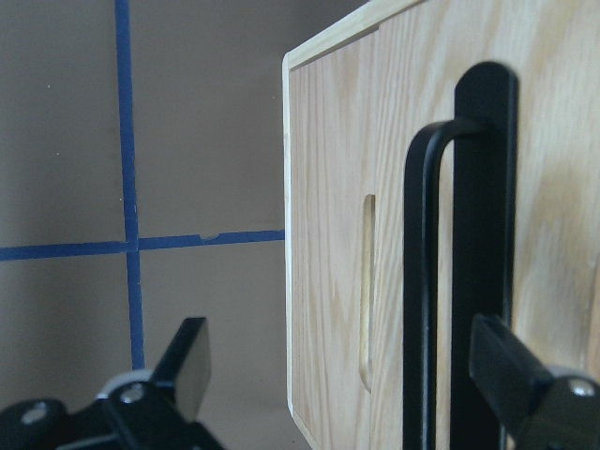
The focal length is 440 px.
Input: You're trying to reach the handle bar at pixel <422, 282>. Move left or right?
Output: right
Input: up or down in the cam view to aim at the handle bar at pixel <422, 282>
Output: up
